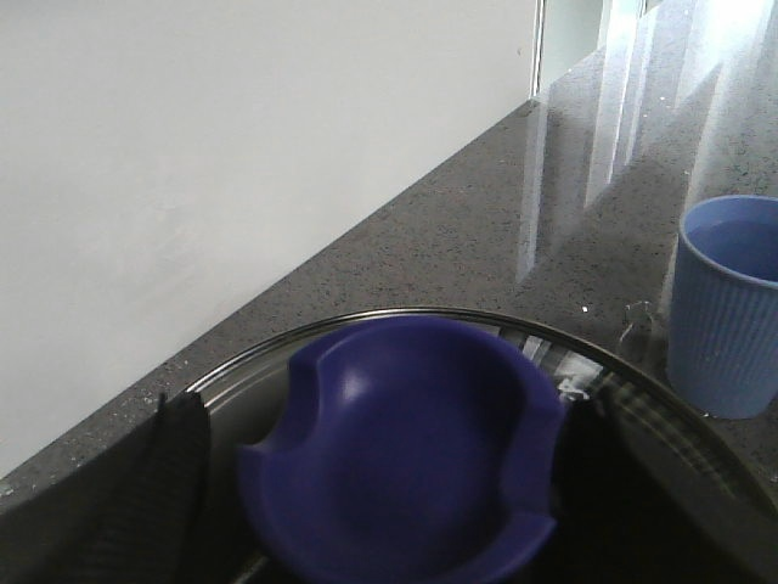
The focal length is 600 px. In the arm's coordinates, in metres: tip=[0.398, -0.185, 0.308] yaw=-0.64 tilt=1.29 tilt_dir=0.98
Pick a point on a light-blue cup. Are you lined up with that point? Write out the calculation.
Light-blue cup: at (722, 358)
Going straight down, the gripper lands at: (388, 442)
Gap right in the image ≈ 0.158 m
Gap up in the image ≈ 0.153 m
Image right, in the arm's axes = (cos(yaw), sin(yaw)) = (cos(-0.64), sin(-0.64)) = (0.802, -0.597)
Image up, in the arm's axes = (-sin(yaw), cos(yaw)) = (0.597, 0.802)
Move = gap right · image right + gap up · image up = 0.158 · (0.802, -0.597) + 0.153 · (0.597, 0.802) = (0.218, 0.028) m
Target = tip + move = (0.398, -0.185) + (0.218, 0.028) = (0.616, -0.157) m
Distance to move = √(0.218² + 0.028²) = 0.220 m
Lined up (within 0.02 m)? 0.220 ≥ 0.02, so no
